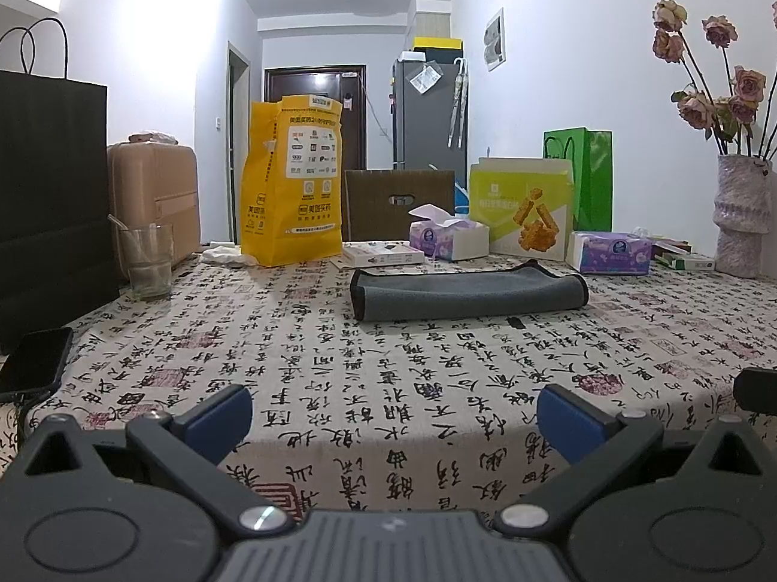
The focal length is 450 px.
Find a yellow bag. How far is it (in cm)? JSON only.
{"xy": [290, 177], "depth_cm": 74.4}
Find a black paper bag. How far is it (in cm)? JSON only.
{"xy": [20, 183], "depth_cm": 36.4}
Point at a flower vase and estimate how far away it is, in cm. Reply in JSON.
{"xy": [742, 202], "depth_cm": 64.3}
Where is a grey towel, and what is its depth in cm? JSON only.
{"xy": [525, 288], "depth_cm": 53.6}
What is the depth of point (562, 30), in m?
1.56
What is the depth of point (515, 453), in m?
0.28
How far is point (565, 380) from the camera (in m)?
0.35
